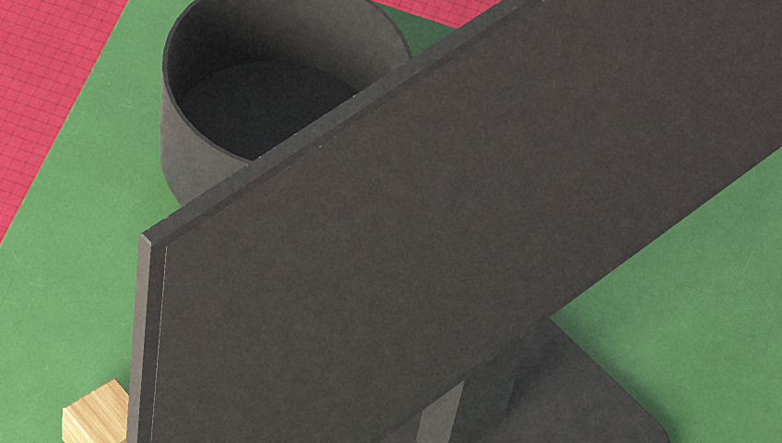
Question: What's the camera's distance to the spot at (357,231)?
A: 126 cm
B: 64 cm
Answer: A

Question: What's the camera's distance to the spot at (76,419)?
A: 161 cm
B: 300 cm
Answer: A

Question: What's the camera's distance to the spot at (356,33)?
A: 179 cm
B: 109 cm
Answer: A

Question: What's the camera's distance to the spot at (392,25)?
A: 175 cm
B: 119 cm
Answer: A

